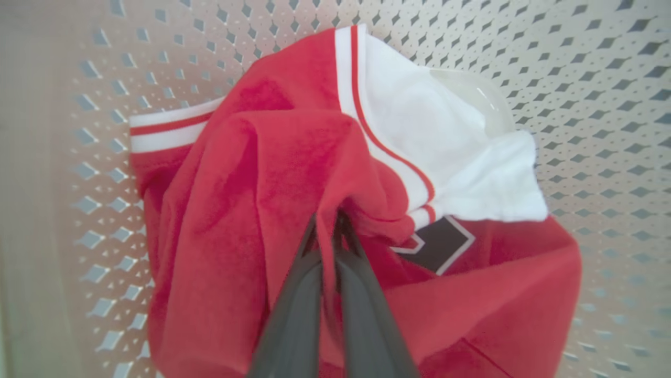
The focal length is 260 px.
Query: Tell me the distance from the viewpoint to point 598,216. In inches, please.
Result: about 5.1 in
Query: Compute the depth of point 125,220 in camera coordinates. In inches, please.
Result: about 5.0 in
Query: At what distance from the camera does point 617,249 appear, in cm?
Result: about 12.1 cm
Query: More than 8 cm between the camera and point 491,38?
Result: yes
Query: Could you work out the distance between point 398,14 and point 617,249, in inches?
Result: about 6.7 in
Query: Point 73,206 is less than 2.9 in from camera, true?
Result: no
